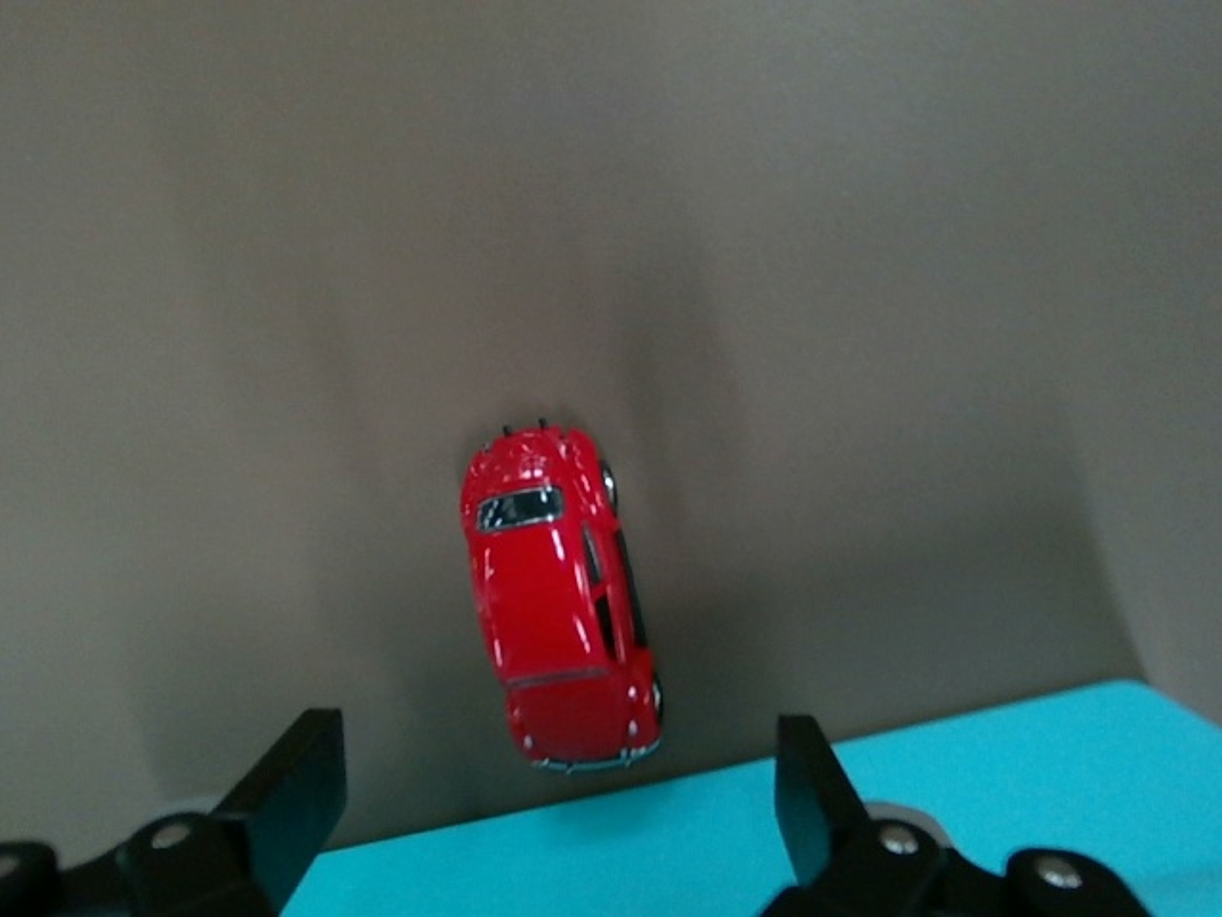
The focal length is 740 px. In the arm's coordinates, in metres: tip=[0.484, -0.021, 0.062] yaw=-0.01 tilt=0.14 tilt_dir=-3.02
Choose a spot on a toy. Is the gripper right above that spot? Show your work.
Toy: at (558, 606)
Spot straight below the gripper: (592, 667)
Error right in the picture ≈ -0.008 m
Error up in the picture ≈ 0.017 m
Picture right, in the arm's axes = (cos(yaw), sin(yaw)) = (cos(-0.01), sin(-0.01)) = (1.000, -0.010)
Picture up, in the arm's axes = (-sin(yaw), cos(yaw)) = (0.010, 1.000)
Move = error right · picture right + error up · picture up = -0.008 · (1.000, -0.010) + 0.017 · (0.010, 1.000) = (-0.008, 0.017) m
New position = tip + move = (0.484, -0.021) + (-0.008, 0.017) = (0.476, -0.004) m
Length of the move = √((-0.008)² + 0.017²) = 0.019 m
Lined up (within 0.02 m)? 0.019 < 0.02, so yes
